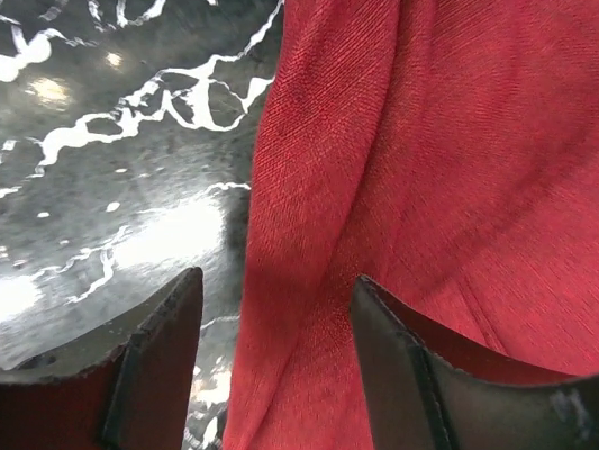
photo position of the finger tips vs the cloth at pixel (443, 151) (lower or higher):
lower
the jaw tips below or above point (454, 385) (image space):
above
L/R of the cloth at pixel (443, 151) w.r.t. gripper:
right
